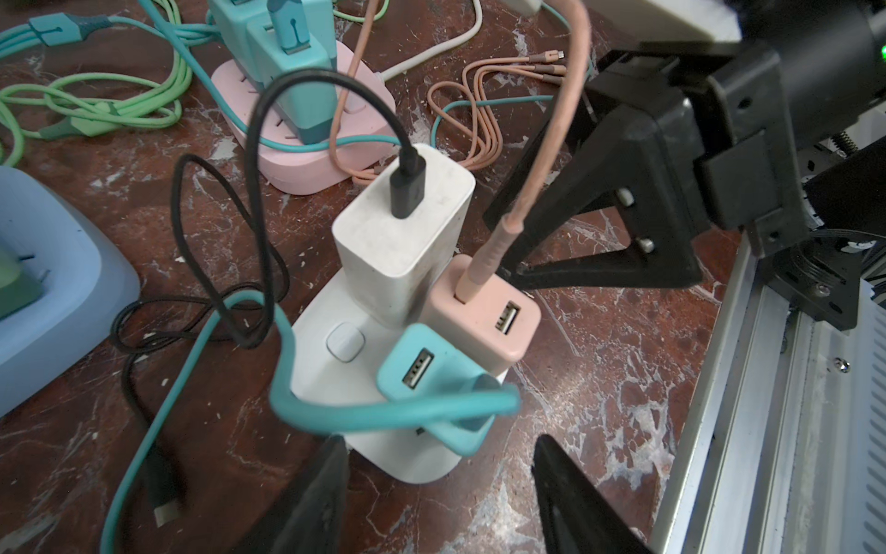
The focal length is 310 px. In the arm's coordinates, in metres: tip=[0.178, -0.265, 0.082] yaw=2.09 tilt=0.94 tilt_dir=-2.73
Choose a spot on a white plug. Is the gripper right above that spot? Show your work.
White plug: pixel (398, 249)
Going straight down, the gripper lands at: (416, 449)
Offset right in the picture: about -0.015 m
Offset up in the picture: about 0.059 m
Picture right, in the arm's axes = (cos(yaw), sin(yaw)) = (cos(2.09), sin(2.09)) = (-0.496, 0.868)
Picture up, in the arm's axes = (-sin(yaw), cos(yaw)) = (-0.868, -0.496)
Move = offset right * picture right + offset up * picture up = -0.015 * (-0.496, 0.868) + 0.059 * (-0.868, -0.496) = (-0.044, -0.042) m
New position = tip + move = (0.178, -0.265) + (-0.044, -0.042) = (0.134, -0.307) m
Length of the move = sqrt((-0.044)^2 + (-0.042)^2) = 0.061 m
Lined up (within 0.02 m)? 0.061 >= 0.02, so no
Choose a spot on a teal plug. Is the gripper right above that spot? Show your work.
Teal plug: pixel (449, 362)
Going straight down, the gripper lands at: (416, 449)
Offset right in the picture: about 0.005 m
Offset up in the picture: about 0.026 m
Picture right, in the arm's axes = (cos(yaw), sin(yaw)) = (cos(2.09), sin(2.09)) = (-0.496, 0.868)
Picture up, in the arm's axes = (-sin(yaw), cos(yaw)) = (-0.868, -0.496)
Move = offset right * picture right + offset up * picture up = 0.005 * (-0.496, 0.868) + 0.026 * (-0.868, -0.496) = (-0.025, -0.009) m
New position = tip + move = (0.178, -0.265) + (-0.025, -0.009) = (0.153, -0.274) m
Length of the move = sqrt((-0.025)^2 + (-0.009)^2) = 0.027 m
Lined up (within 0.02 m)? 0.027 >= 0.02, so no
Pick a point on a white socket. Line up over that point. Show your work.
White socket: pixel (314, 358)
Going straight down, the gripper lands at: (416, 449)
Offset right in the picture: about -0.049 m
Offset up in the picture: about 0.036 m
Picture right, in the arm's axes = (cos(yaw), sin(yaw)) = (cos(2.09), sin(2.09)) = (-0.496, 0.868)
Picture up, in the arm's axes = (-sin(yaw), cos(yaw)) = (-0.868, -0.496)
Move = offset right * picture right + offset up * picture up = -0.049 * (-0.496, 0.868) + 0.036 * (-0.868, -0.496) = (-0.007, -0.060) m
New position = tip + move = (0.178, -0.265) + (-0.007, -0.060) = (0.171, -0.325) m
Length of the move = sqrt((-0.007)^2 + (-0.060)^2) = 0.060 m
Lined up before moving (within 0.02 m)? 0.060 >= 0.02, so no
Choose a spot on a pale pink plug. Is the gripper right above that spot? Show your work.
Pale pink plug: pixel (479, 316)
Going straight down, the gripper lands at: (416, 449)
Offset right in the picture: about 0.016 m
Offset up in the picture: about 0.043 m
Picture right, in the arm's axes = (cos(yaw), sin(yaw)) = (cos(2.09), sin(2.09)) = (-0.496, 0.868)
Picture up, in the arm's axes = (-sin(yaw), cos(yaw)) = (-0.868, -0.496)
Move = offset right * picture right + offset up * picture up = 0.016 * (-0.496, 0.868) + 0.043 * (-0.868, -0.496) = (-0.045, -0.007) m
New position = tip + move = (0.178, -0.265) + (-0.045, -0.007) = (0.133, -0.272) m
Length of the move = sqrt((-0.045)^2 + (-0.007)^2) = 0.046 m
Lined up (within 0.02 m)? 0.046 >= 0.02, so no
